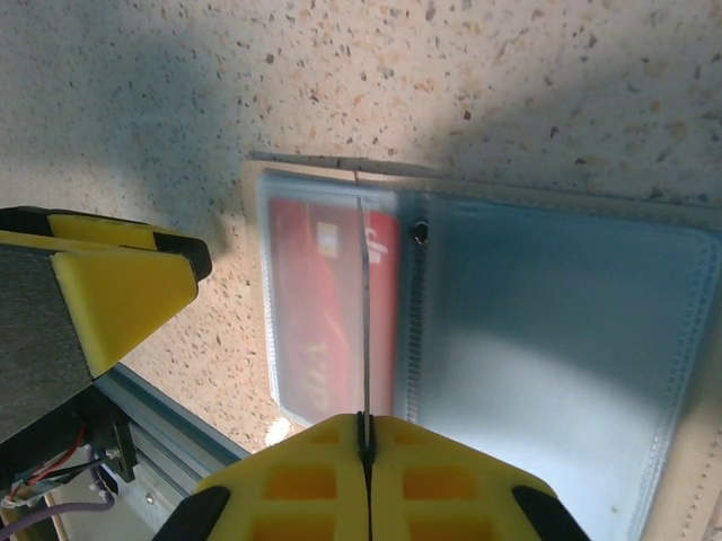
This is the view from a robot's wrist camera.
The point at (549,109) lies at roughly 99 millimetres from the camera.
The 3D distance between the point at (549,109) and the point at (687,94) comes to 25 millimetres.
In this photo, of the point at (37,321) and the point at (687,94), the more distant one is the point at (37,321).
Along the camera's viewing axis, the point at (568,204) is 102 millimetres out.
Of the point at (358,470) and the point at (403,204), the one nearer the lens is the point at (358,470).
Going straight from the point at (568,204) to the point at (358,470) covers 76 millimetres.
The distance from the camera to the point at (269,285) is 180 millimetres.
